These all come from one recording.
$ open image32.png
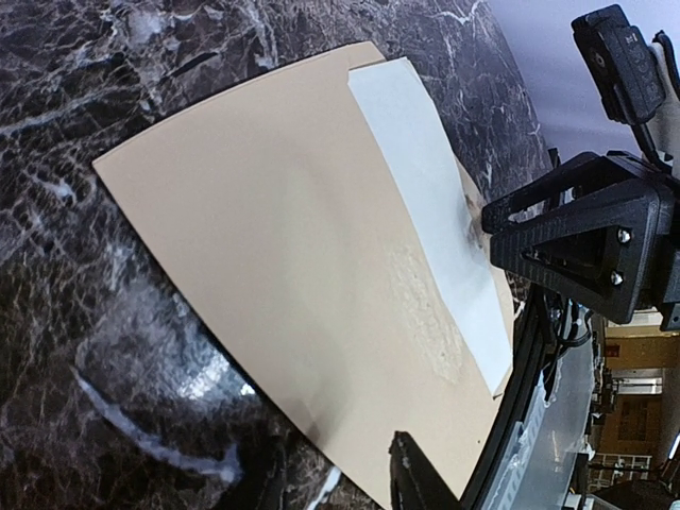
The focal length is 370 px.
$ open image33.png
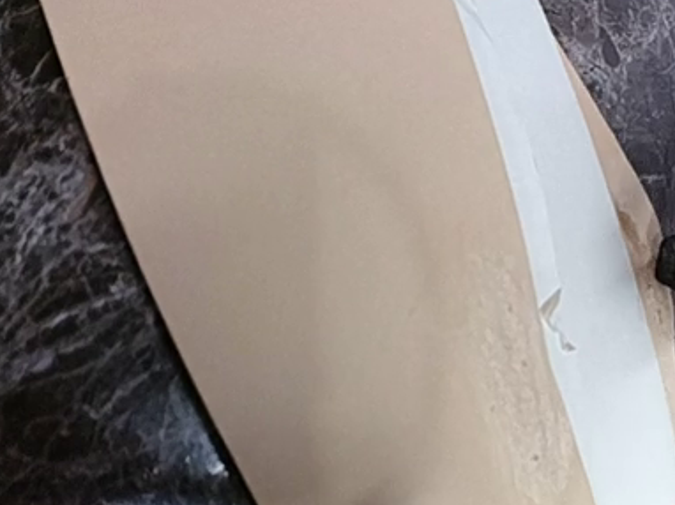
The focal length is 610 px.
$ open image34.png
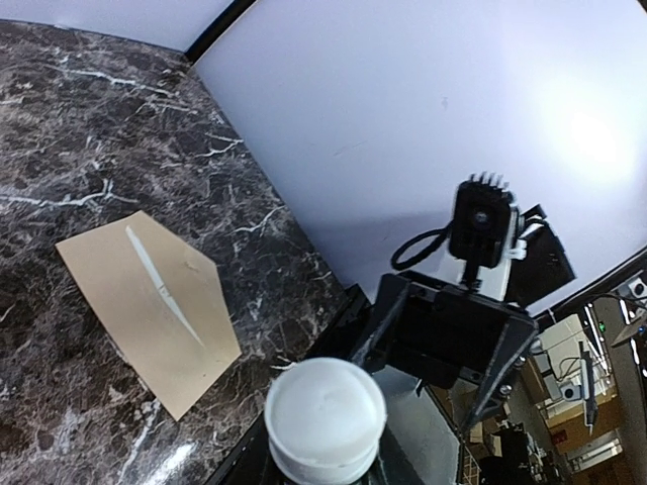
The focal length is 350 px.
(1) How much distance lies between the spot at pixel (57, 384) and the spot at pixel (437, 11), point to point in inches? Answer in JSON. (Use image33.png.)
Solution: {"result_in": 4}
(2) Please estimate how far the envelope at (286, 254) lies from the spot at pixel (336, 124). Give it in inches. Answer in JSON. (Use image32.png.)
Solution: {"result_in": 2}
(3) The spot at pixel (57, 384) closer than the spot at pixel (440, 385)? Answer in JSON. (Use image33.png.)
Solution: {"result": true}
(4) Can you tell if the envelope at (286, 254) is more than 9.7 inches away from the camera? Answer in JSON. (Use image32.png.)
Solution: {"result": false}
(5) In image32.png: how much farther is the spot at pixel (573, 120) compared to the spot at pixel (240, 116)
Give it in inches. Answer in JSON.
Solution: {"result_in": 12}
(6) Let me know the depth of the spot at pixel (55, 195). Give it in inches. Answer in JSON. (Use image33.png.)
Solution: {"result_in": 3}
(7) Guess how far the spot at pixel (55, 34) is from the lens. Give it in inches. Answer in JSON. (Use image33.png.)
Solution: {"result_in": 3}
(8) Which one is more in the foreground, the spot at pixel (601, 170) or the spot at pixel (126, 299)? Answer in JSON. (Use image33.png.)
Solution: {"result": "spot at pixel (126, 299)"}
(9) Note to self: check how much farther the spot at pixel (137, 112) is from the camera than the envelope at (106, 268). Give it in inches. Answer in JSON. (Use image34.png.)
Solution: {"result_in": 7}
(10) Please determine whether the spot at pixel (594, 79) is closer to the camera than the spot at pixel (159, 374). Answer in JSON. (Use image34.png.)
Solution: {"result": false}
